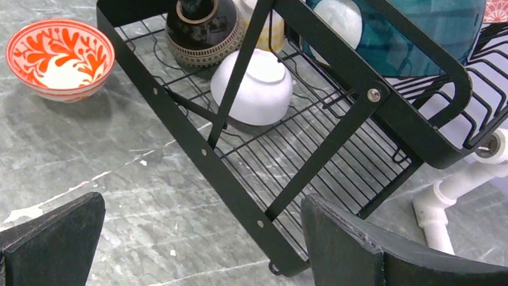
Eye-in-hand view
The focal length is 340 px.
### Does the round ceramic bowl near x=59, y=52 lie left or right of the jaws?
Left

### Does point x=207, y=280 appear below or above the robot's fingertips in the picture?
Below

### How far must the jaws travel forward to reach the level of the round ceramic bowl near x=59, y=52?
29.7 cm

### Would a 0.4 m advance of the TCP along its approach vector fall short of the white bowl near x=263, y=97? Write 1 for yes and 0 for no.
0

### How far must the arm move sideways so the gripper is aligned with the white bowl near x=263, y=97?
Right 6.4 cm

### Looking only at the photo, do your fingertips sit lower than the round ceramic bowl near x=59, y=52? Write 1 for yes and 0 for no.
1

